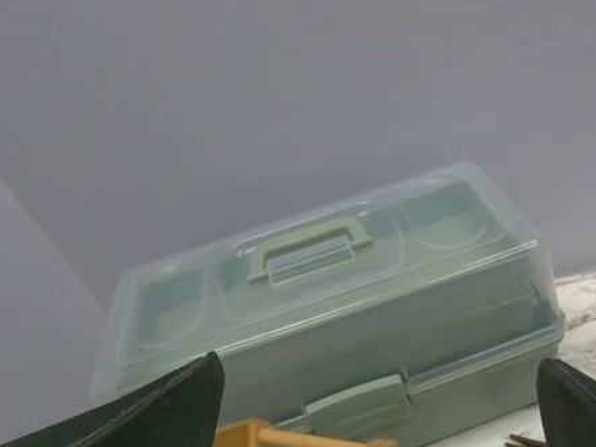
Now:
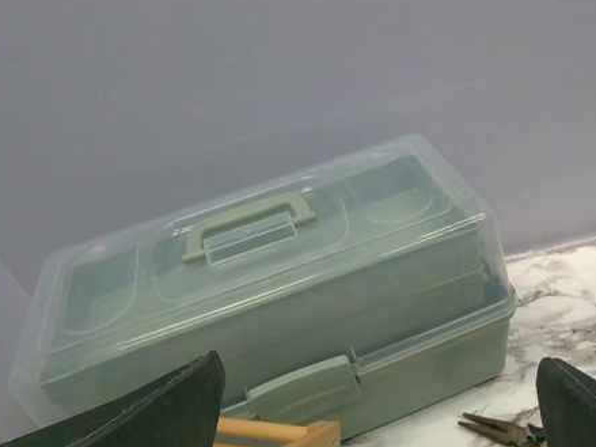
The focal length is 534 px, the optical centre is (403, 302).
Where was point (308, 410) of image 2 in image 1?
[361, 427]
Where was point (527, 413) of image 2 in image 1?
hidden
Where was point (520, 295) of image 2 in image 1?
[569, 319]
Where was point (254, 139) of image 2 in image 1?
[313, 164]
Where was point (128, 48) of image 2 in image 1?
[202, 81]
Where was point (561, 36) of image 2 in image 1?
out of view
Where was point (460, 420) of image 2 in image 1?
[507, 441]
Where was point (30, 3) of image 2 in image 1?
[119, 44]
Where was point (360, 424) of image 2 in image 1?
[409, 442]
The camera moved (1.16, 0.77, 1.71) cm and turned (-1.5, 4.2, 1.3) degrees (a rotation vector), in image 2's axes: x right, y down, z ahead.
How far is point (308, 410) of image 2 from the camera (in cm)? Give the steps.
In image 1: (361, 427)
Lens distortion: small
With the camera's turn undone = (361, 427) rotated by (1.5, -4.2, -1.3) degrees = (324, 415)
Shift in x = 324 - 308 = 16 px
Pixels from centre = 324 - 403 = -79 px
Depth = (focal length · move right - pixels from centre · move ahead) / shift = (534 · 1.16 - (-79) · 1.71) / 16 = (619.44 - (-135.09)) / 16 = 754.53 / 16 = 47.2 cm
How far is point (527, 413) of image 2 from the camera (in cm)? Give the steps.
In image 1: hidden, so can't triangulate
Estimated depth ≈ 53.9 cm
